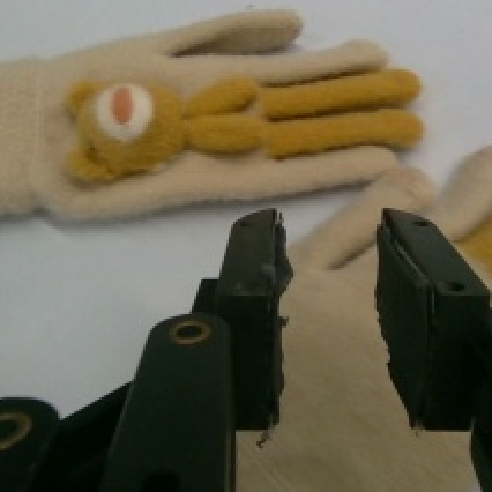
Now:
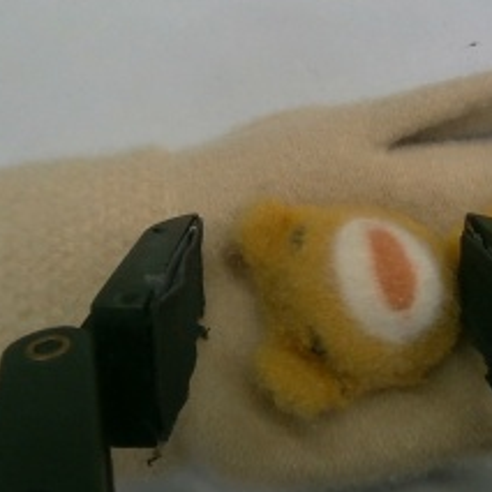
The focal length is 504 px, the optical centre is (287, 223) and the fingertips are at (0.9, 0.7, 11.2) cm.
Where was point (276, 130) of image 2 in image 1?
[106, 47]
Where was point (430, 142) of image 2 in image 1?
[198, 54]
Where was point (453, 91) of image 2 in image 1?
[208, 25]
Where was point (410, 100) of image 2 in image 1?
[183, 30]
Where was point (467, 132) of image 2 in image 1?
[223, 50]
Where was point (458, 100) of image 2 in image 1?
[210, 30]
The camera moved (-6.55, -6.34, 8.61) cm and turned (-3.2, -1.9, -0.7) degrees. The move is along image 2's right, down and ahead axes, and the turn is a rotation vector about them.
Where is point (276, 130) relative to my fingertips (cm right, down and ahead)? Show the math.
Match in image 1: (106, 47)
Lens distortion: small
Without the rotation = (106, 47) rotated by (3.2, 1.9, 0.7) degrees = (123, 15)
Disparity in x = 123 - 276 = -153 px
Pixels from centre = 123 - 287 = -164 px
Depth = (focal length × move right - pixels from centre × move ahead) / disparity = (504 × (-6.55) - (-164) × 8.61) / (-153) = (-3301.2 - (-1412.04)) / (-153) = -1889.16 / (-153) = 12.3 cm
Right of the camera = (x - centre x) × depth / focal length = (276 - 287) × 12.3 / 504 = -0.3 cm
Down from the camera = (y - centre y) × depth / focal length = (130 - 223) × 12.3 / 504 = -2.3 cm
Offset = (right, down, depth) - fingertips = (-0.3, -2.3, 12.3) - (0.9, 0.7, 11.2) = (-1.2, -3.0, 1.1) cm
Is that point where the fingertips would close? no
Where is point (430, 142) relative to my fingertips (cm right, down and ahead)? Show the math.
Match in image 1: (198, 54)
Lens distortion: small
Without the rotation = (198, 54) rotated by (3.2, 1.9, 0.7) degrees = (216, 22)
Disparity in x = 216 - 430 = -214 px
Pixels from centre = 216 - 287 = -71 px
Depth = (focal length × move right - pixels from centre × move ahead) / disparity = (504 × (-6.55) - (-71) × 8.61) / (-214) = (-3301.2 - (-611.31)) / (-214) = -2689.89 / (-214) = 12.6 cm
Right of the camera = (x - centre x) × depth / focal length = (430 - 287) × 12.6 / 504 = 3.6 cm
Down from the camera = (y - centre y) × depth / focal length = (142 - 223) × 12.6 / 504 = -2.0 cm
Offset = (right, down, depth) - fingertips = (3.6, -2.0, 12.6) - (0.9, 0.7, 11.2) = (2.7, -2.7, 1.4) cm
Is that point where the fingertips would close? no
